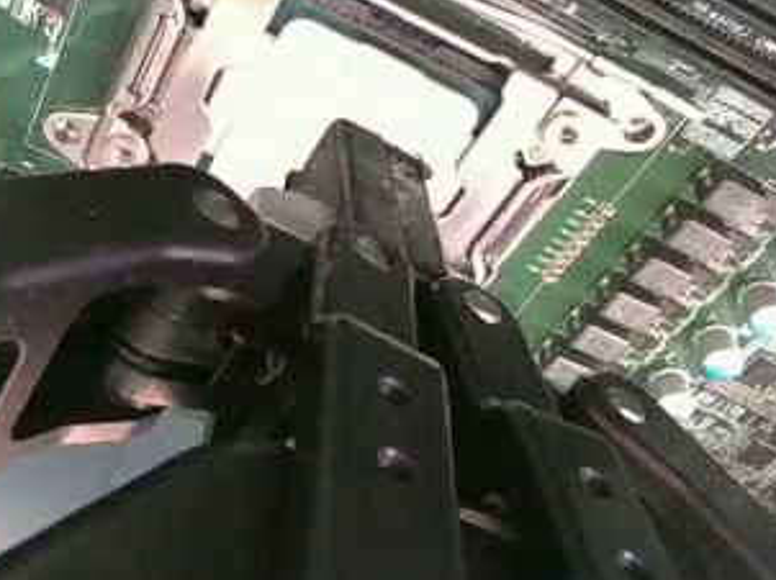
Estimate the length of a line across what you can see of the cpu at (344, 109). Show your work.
True span ≈ 4.9 cm
Edge pixels: (209, 105), (479, 113)
Span in the image = √((479 - 209)² + (113 - 105)²) = 270 px
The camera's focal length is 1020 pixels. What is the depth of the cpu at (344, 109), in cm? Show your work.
Depth = focal length · true span / span in the image = 1020 · 4.9 / 270 = 18.5 cm
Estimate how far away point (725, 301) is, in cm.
21.0
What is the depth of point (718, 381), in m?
0.223
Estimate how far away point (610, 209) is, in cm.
20.0
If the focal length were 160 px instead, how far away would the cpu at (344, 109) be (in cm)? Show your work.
Depth = focal length · true span / span in the image = 160 · 4.9 / 270 = 2.9 cm
